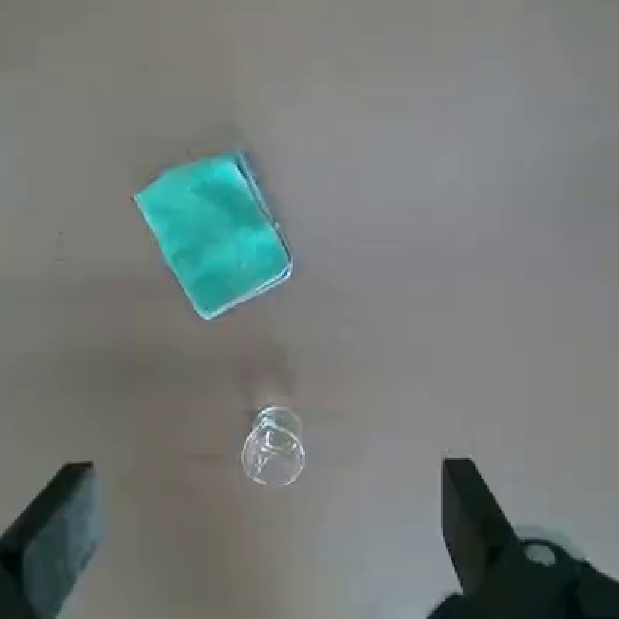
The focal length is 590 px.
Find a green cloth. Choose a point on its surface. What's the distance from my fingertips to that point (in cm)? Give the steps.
Where the fingertips would meet: at (274, 463), depth ≈ 15.6 cm
Green cloth: at (208, 217), depth ≈ 58.8 cm
Ahead = object depth - fingertip depth = 58.8 - 15.6 = 43.2 cm
Right of the fingertips ≈ -9.0 cm
Down from the fingertips ≈ -9.4 cm
Total distance = √(ahead² + right² + down²) = √(43.2² + (-9.0)² + (-9.4)²) = 45.1 cm
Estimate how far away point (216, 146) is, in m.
0.60
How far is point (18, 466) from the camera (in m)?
0.63
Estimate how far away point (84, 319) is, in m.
0.62
